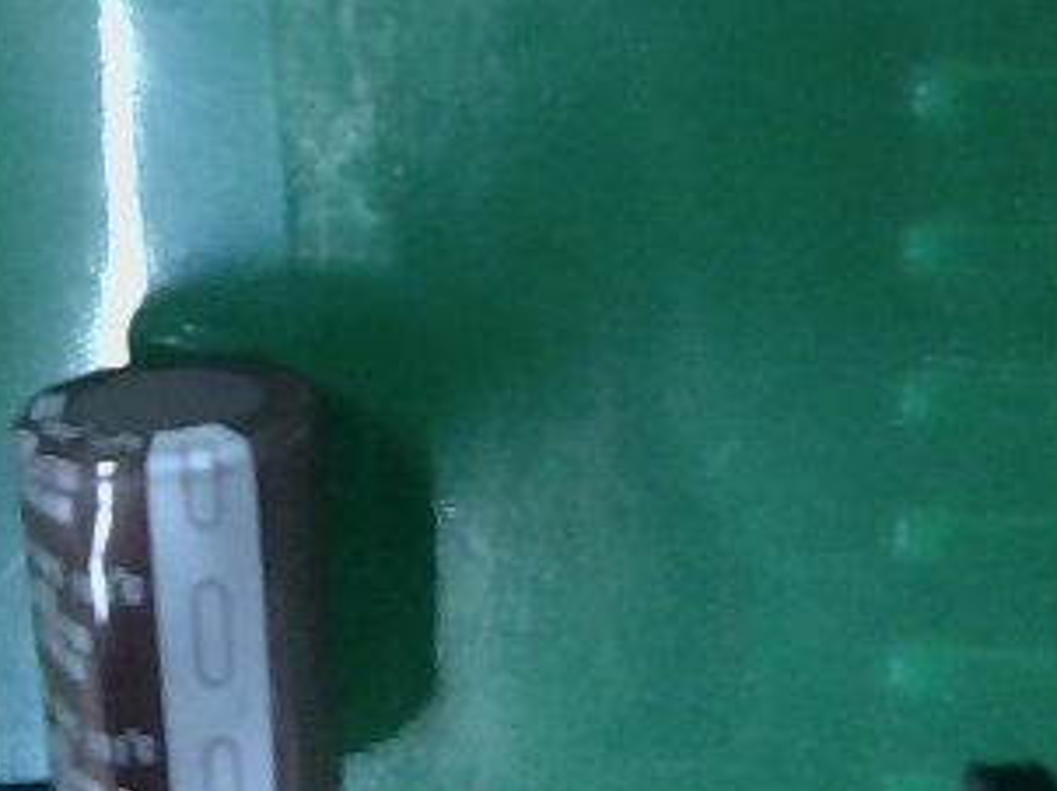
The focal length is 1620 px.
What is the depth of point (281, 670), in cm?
16.1
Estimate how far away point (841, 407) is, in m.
0.161
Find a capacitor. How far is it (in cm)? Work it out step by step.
Position in the image: (173, 519)
Opposite edges: (42, 665), (328, 641)
Size in pixels = sqrt((328 - 42)^2 + (665 - 641)^2) = 287 px
Physical size ≈ 2.9 cm
Distance from the camera = focal length * physical size / size in pixels = 1620 * 2.9 / 287 = 16.4 cm
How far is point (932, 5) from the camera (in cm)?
15.1
